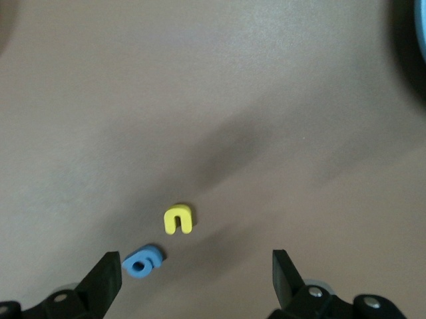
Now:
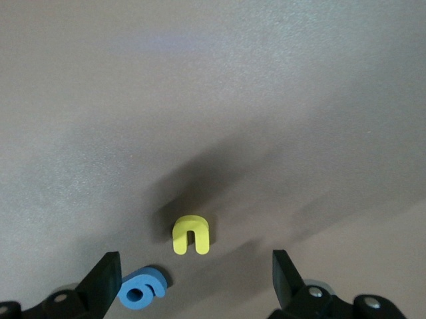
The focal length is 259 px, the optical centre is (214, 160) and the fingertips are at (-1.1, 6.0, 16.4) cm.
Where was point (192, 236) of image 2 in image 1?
[178, 220]
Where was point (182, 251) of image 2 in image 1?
[172, 232]
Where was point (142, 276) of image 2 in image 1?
[143, 252]
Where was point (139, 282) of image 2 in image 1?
[141, 257]
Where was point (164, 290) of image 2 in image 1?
[160, 262]
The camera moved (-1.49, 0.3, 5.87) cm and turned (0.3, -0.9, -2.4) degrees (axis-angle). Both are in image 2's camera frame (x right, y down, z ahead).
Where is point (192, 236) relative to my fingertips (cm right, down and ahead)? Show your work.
Same point in image 1: (178, 220)
Lens distortion: small
With the camera's turn undone = (178, 220) rotated by (-0.3, 0.9, 2.4) degrees = (180, 220)
Parallax in y = 220 - 236 = -16 px
Pixels from centre = 220 - 160 = 60 px
Depth = (focal length * move down - pixels from centre * move ahead) / parallax = (259 * 0.3 - 60 * 5.87) / (-16) = (77.7 - 352.2) / (-16) = -274.5 / (-16) = 17.2 cm
Right of the camera = (x - centre x) * depth / focal length = (192 - 214) * 17.2 / 259 = -1.5 cm
Down from the camera = (y - centre y) * depth / focal length = (236 - 160) * 17.2 / 259 = 5.0 cm
Offset = (right, down, depth) - fingertips = (-1.5, 5.0, 17.2) - (-1.1, 6.0, 16.4) = (-0.4, -1.0, 0.8) cm
Between the fingers? maybe
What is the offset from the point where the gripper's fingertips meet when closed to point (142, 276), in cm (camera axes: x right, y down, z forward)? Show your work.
Same point in image 1: (143, 252)
Lens distortion: small
With the camera's turn undone = (143, 252) rotated by (-0.3, 0.9, 2.4) degrees = (143, 250)
Parallax in y = 250 - 276 = -26 px
Pixels from centre = 250 - 160 = 90 px
Depth = (focal length * move down - pixels from centre * move ahead) / parallax = (259 * 0.3 - 90 * 5.87) / (-26) = (77.7 - 528.3) / (-26) = -450.6 / (-26) = 17.3 cm
Right of the camera = (x - centre x) * depth / focal length = (142 - 214) * 17.3 / 259 = -4.8 cm
Down from the camera = (y - centre y) * depth / focal length = (276 - 160) * 17.3 / 259 = 7.7 cm
Offset = (right, down, depth) - fingertips = (-4.8, 7.7, 17.3) - (-1.1, 6.0, 16.4) = (-3.7, 1.7, 0.9) cm
Between the fingers? no
